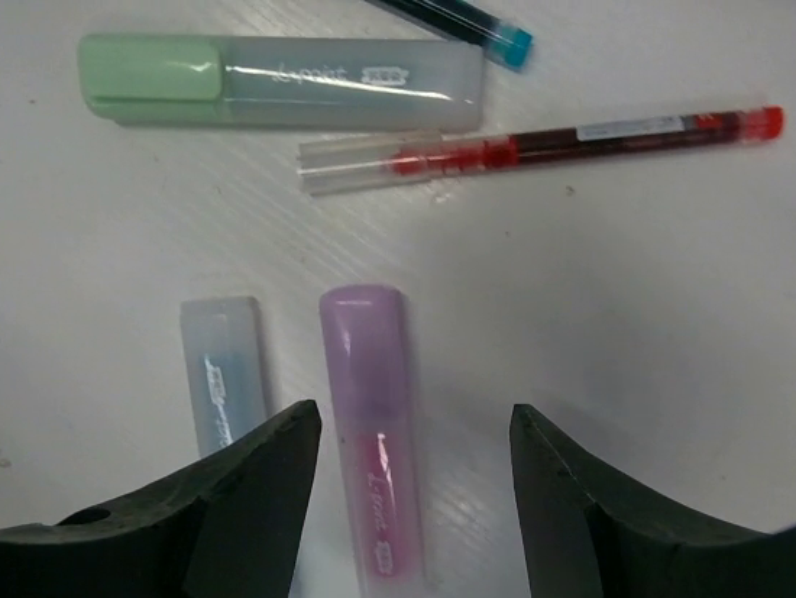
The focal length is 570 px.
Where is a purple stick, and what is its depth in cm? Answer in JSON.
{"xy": [375, 451], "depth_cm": 19.3}
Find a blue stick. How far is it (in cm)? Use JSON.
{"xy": [226, 369], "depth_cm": 19.2}
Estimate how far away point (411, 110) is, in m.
0.171
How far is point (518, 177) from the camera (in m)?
0.175
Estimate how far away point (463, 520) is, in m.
0.202
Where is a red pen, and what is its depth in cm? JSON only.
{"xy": [537, 145], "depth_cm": 16.8}
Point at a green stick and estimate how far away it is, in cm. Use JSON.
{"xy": [278, 80], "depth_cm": 16.4}
